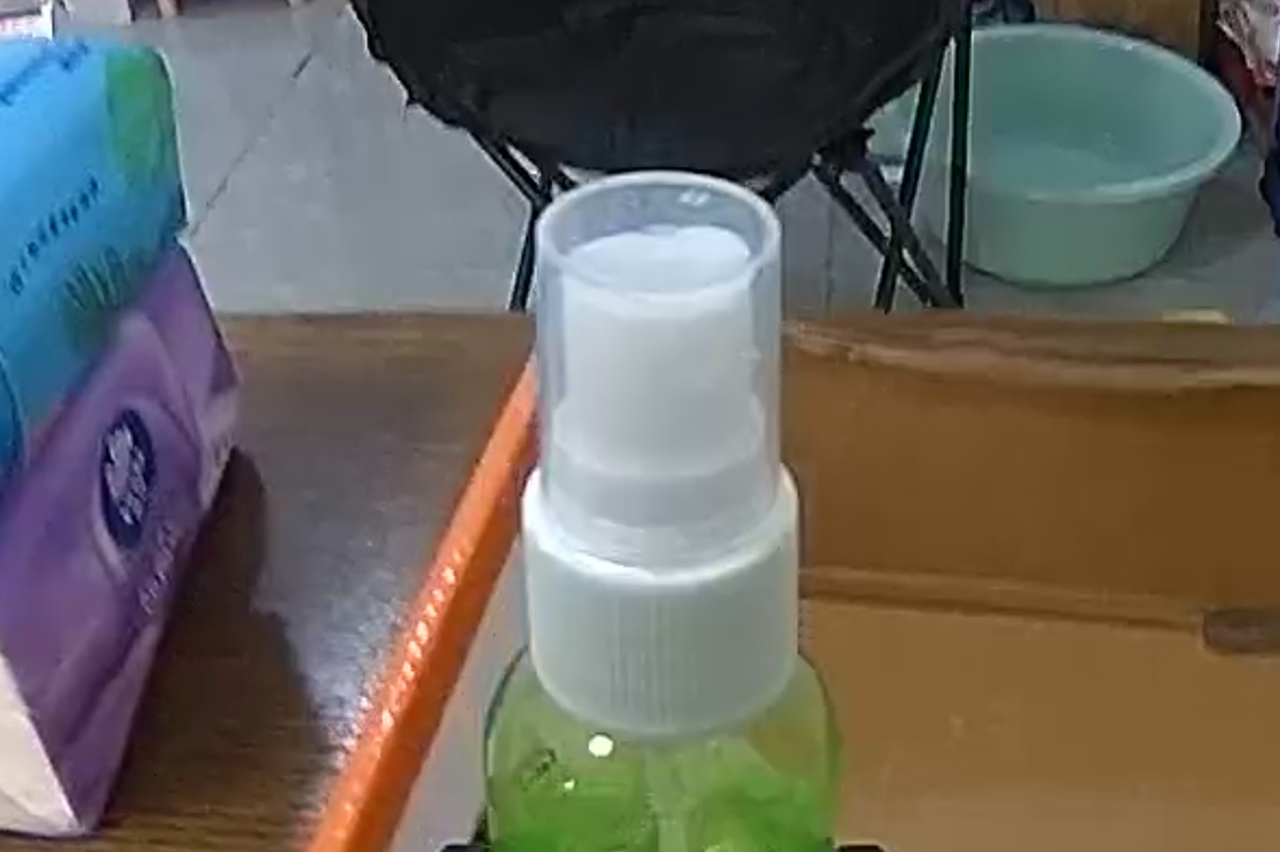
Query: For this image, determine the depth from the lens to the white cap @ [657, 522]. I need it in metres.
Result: 0.112 m
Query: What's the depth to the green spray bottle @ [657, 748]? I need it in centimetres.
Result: 12.1 cm
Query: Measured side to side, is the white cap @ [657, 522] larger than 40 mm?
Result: nope
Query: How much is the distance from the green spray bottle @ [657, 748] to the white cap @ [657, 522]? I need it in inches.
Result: 0.8 in
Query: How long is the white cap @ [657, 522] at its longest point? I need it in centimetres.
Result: 4.1 cm
